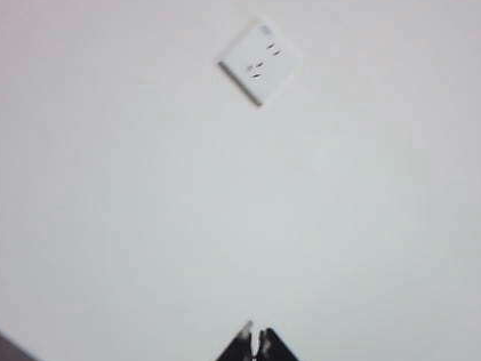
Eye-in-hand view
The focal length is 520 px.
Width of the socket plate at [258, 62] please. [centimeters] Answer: ~9.5 cm
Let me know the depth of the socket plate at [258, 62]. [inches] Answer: ~30.6 in
